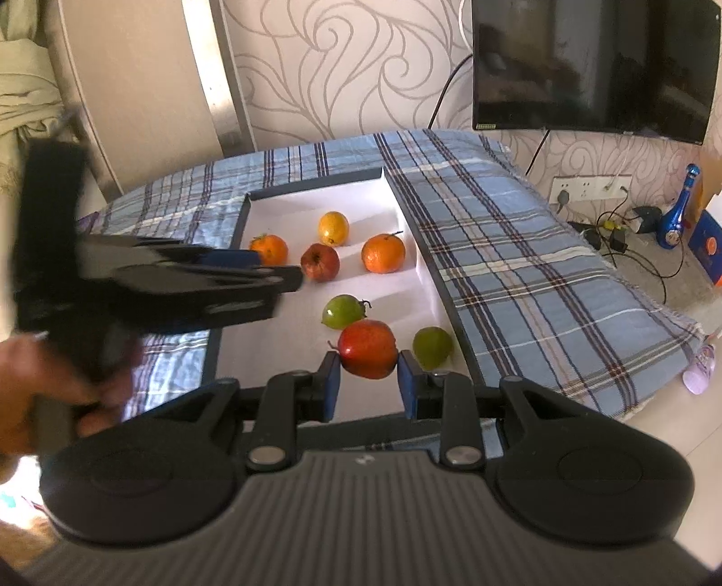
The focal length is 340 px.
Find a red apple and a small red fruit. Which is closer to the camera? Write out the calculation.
Red apple: pixel (319, 261), depth: about 28.1 cm
Small red fruit: pixel (367, 345), depth: about 13.6 cm
Depths: 13.6 < 28.1
Closer: small red fruit
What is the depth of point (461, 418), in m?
0.070
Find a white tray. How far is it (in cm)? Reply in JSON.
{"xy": [292, 341], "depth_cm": 26.0}
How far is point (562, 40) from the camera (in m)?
0.450
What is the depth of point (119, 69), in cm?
41.7
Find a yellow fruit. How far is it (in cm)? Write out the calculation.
Position in the image: (334, 224)
Edge pixels: (318, 228), (349, 228)
Apparent size = 349 - 318 = 31 px
Real size: about 3.1 cm
Distance from the camera = focal length * real size / apparent size = 340 * 3.1 / 31 = 34.0 cm
